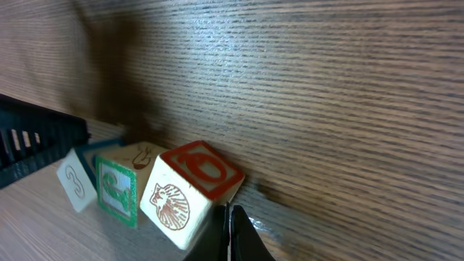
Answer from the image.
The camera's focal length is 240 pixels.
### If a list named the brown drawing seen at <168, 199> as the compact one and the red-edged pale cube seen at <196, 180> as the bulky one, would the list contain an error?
no

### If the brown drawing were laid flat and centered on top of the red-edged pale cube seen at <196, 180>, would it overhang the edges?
no

